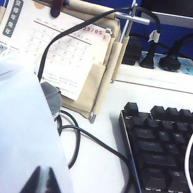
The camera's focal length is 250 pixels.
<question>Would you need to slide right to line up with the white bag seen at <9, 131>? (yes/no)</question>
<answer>no</answer>
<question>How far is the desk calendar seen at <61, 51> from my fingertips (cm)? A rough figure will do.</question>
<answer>Around 28cm to the desk calendar seen at <61, 51>.</answer>
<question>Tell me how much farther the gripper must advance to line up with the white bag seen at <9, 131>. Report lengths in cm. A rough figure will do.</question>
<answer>I'd say 12cm.</answer>
